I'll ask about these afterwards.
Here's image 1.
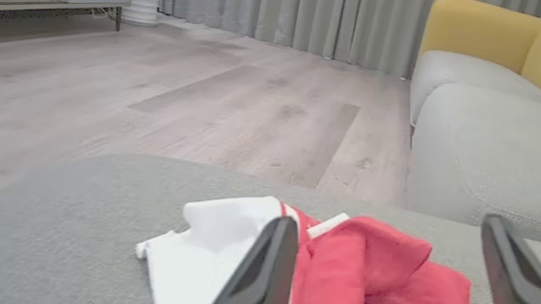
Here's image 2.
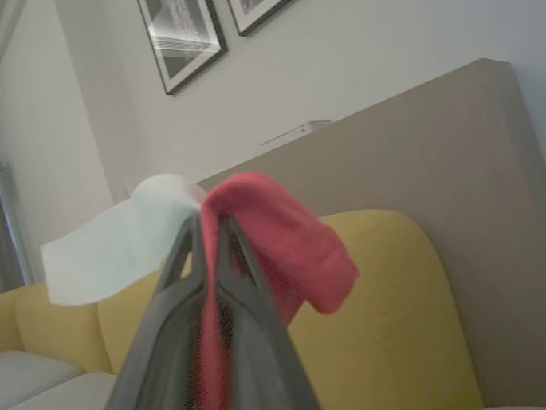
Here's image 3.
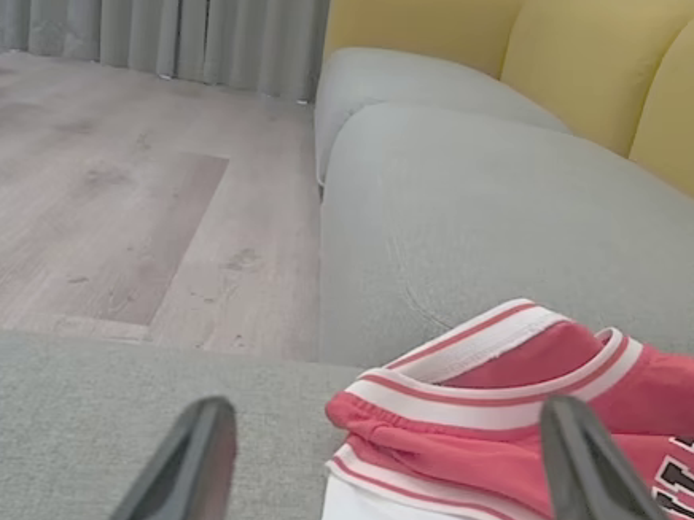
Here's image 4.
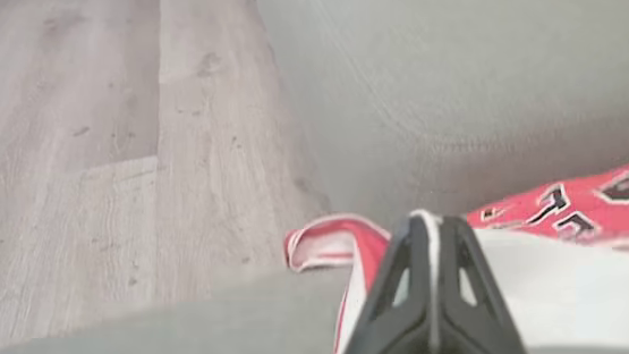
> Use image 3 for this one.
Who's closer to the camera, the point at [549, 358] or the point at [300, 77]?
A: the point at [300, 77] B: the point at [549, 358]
B
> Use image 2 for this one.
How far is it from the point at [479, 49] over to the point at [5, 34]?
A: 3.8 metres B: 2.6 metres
B
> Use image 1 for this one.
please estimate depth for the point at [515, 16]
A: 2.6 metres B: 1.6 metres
A
